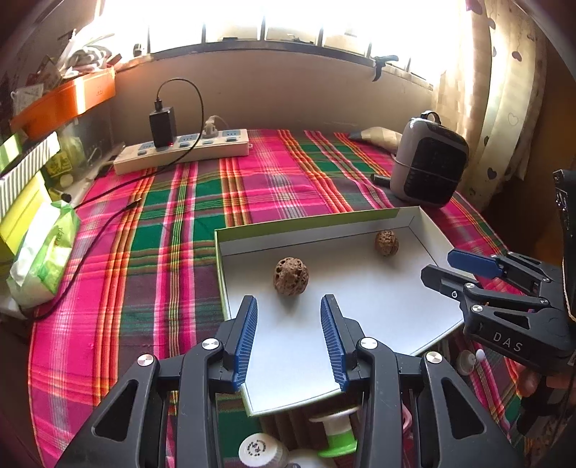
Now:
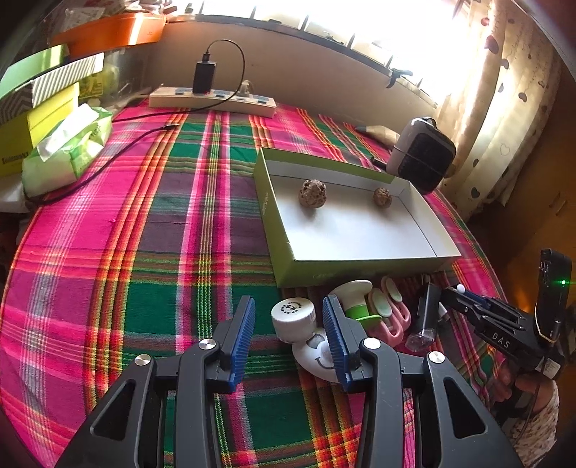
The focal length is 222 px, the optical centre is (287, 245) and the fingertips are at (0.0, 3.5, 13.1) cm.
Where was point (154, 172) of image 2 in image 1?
[118, 277]
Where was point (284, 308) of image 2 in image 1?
[250, 447]
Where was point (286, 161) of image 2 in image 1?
[253, 235]
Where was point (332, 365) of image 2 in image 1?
out of view
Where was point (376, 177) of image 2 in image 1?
[375, 217]
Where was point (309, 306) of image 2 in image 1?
[273, 449]
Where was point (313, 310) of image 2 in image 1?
[278, 452]
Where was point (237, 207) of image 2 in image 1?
[202, 316]
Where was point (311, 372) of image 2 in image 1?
out of view
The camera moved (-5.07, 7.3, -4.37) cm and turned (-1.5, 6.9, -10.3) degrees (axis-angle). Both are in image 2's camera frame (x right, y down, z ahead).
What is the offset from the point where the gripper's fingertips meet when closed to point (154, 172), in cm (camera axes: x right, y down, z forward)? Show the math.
Same point in image 1: (118, 277)
Lens distortion: too large to triangulate
Depth by eye ≈ 19.7 cm
Right of the camera ≈ -14.2 cm
Down from the camera ≈ -7.7 cm
Offset = (right, down, depth) - fingertips = (-14.2, -7.7, 19.7) - (0.0, 3.5, 13.1) = (-14.2, -11.2, 6.6) cm
Is that point where the fingertips would close? no
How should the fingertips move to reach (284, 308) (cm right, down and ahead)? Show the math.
Same point in image 1: (250, 447)
Lens distortion: too large to triangulate
Depth by eye ≈ 13.0 cm
Right of the camera = (x - centre x) × depth / focal length = (284 - 287) × 13.0 / 222 = -0.2 cm
Down from the camera = (y - centre y) × depth / focal length = (308 - 245) × 13.0 / 222 = 3.7 cm
Offset = (right, down, depth) - fingertips = (-0.2, 3.7, 13.0) - (0.0, 3.5, 13.1) = (-0.2, 0.2, -0.1) cm
Is that point where the fingertips would close? yes
